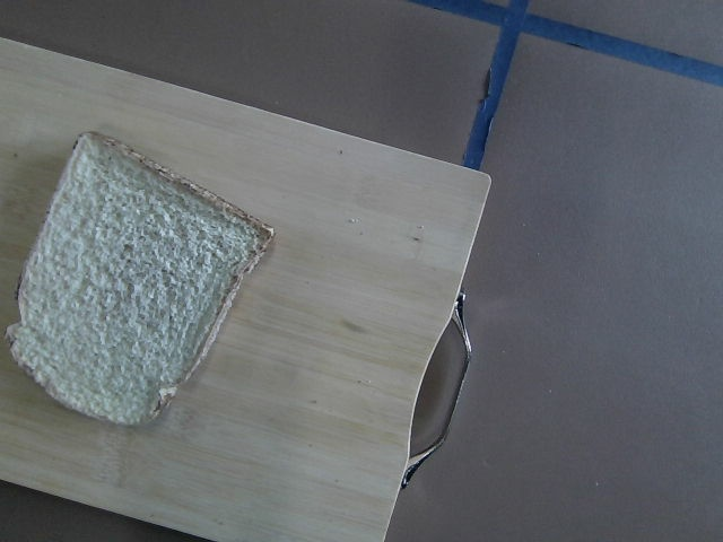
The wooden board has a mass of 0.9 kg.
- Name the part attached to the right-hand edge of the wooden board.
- It is a thin, shiny metal handle.
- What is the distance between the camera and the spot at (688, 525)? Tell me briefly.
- 12.0 inches or so.
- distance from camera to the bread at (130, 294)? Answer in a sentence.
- It's about 11.1 inches away.
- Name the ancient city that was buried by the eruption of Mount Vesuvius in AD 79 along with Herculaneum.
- Pompeii
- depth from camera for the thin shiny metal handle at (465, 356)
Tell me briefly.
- About 11.8 inches.
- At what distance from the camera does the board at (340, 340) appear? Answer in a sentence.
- I'd say 11.3 inches.
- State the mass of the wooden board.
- The wooden board has a mass of 0.9 kg.
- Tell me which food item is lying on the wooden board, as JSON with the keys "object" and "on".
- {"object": "slice of bread", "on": "wooden board"}
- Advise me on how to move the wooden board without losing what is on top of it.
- Keep the board level and move it slowly so that nothing slides off.
